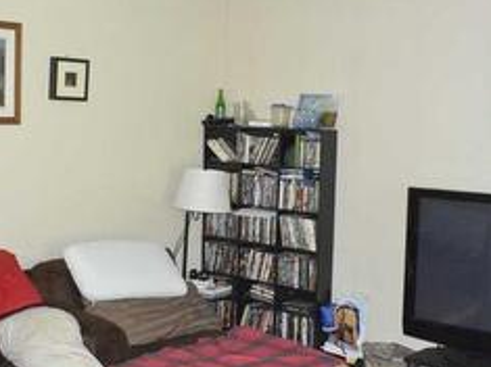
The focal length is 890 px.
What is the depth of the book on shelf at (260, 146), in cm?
526.6
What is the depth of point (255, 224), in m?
5.270
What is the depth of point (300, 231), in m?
5.137
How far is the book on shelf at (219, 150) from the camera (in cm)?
546.1
